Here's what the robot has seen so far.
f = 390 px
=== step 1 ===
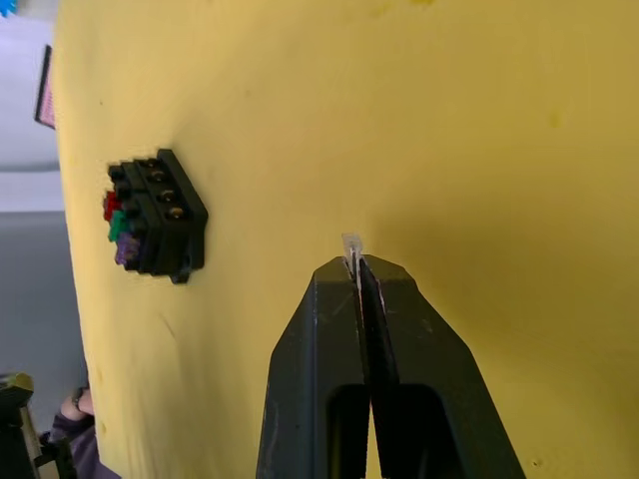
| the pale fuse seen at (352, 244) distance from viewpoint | 10.7 centimetres |
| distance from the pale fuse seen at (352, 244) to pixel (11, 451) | 21.0 centimetres |
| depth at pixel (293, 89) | 14.3 centimetres |
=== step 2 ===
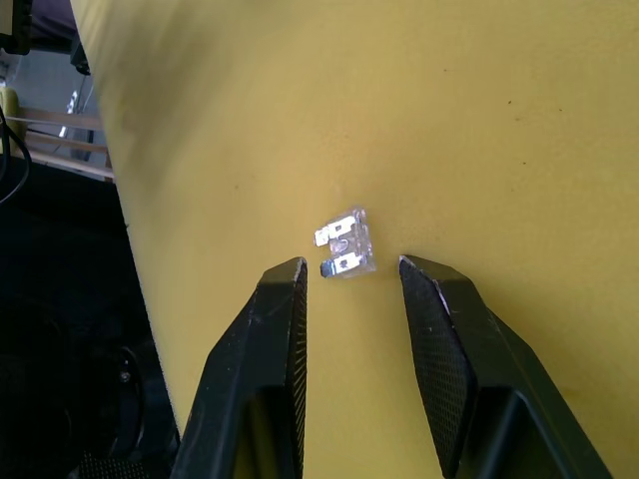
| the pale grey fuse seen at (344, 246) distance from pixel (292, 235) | 3.0 centimetres |
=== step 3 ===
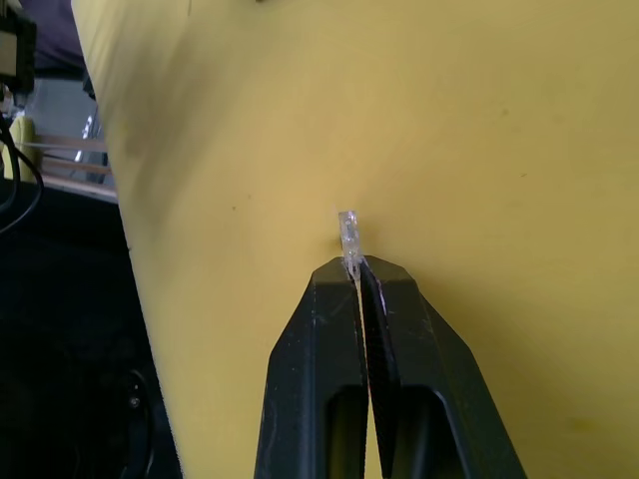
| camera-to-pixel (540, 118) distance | 8.5 centimetres |
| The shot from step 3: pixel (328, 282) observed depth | 8.0 centimetres |
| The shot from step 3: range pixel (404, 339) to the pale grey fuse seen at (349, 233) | 4.7 centimetres |
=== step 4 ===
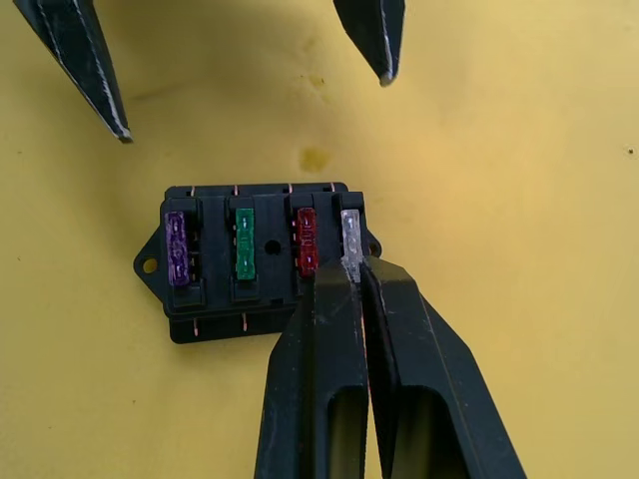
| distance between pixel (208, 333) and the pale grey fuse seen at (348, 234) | 5.6 centimetres |
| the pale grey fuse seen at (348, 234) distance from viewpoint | 12.5 centimetres |
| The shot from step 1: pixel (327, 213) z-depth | 13.2 centimetres |
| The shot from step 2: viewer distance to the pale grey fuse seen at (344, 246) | 11.4 centimetres |
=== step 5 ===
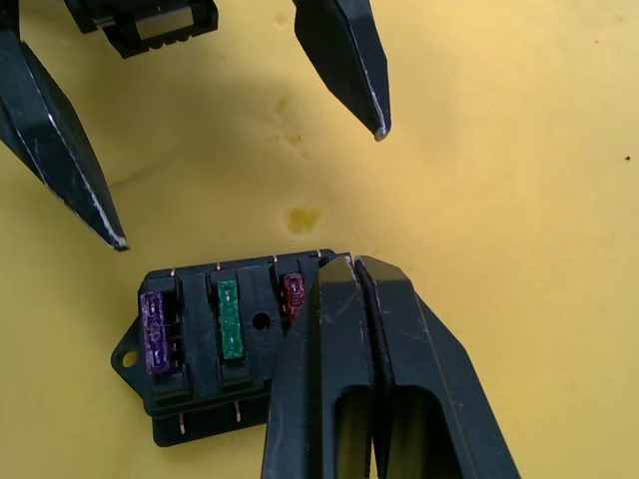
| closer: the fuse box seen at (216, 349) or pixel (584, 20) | the fuse box seen at (216, 349) |
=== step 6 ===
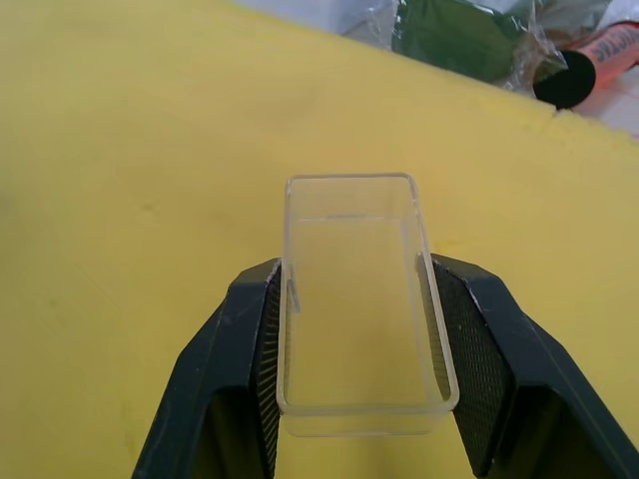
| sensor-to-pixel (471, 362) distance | 7.0 centimetres |
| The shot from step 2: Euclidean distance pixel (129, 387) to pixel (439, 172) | 25.8 centimetres |
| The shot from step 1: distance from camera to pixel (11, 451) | 19.1 centimetres |
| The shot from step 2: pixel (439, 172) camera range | 10.3 centimetres |
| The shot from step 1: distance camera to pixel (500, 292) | 9.0 centimetres |
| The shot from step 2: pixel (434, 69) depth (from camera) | 10.8 centimetres |
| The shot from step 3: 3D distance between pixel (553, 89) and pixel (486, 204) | 2.8 centimetres |
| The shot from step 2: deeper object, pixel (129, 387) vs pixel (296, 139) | pixel (129, 387) |
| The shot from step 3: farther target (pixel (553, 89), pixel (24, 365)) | pixel (24, 365) |
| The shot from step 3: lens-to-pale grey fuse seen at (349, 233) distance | 10.8 centimetres |
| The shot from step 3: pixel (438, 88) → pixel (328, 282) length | 6.1 centimetres |
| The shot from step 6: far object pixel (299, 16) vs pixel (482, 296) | pixel (299, 16) |
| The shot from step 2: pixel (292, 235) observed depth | 13.8 centimetres |
